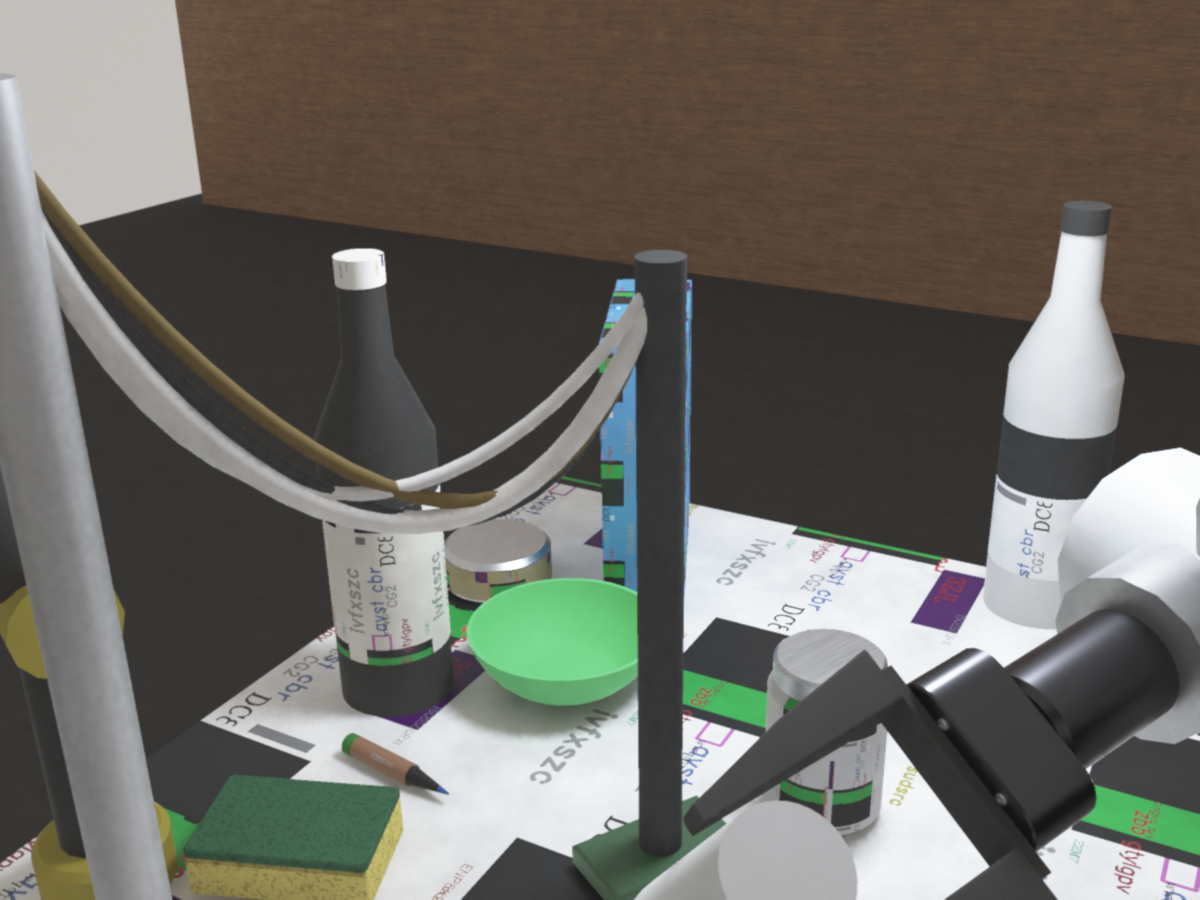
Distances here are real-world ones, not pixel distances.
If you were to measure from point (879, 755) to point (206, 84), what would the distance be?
19.343ft

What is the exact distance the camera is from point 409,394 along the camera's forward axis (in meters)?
0.791

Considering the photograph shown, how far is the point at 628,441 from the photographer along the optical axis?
904 mm

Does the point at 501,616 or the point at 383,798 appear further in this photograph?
the point at 501,616

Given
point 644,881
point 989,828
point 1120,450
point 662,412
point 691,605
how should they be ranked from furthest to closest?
point 1120,450 > point 691,605 > point 644,881 > point 662,412 > point 989,828

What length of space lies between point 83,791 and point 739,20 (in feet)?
14.221

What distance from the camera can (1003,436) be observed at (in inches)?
36.00

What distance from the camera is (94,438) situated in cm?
347.9

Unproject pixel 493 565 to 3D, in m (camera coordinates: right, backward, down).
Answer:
(-0.080, -0.965, 0.087)

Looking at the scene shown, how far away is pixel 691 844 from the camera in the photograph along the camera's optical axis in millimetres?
705

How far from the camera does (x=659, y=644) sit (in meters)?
0.643

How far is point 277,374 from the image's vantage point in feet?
12.894

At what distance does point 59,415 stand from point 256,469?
0.080m

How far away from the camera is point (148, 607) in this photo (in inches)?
103.54

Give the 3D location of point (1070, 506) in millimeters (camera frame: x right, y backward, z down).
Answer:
(327, -893, 39)

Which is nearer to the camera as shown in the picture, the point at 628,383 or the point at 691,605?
the point at 628,383

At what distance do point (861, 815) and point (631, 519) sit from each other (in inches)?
11.25
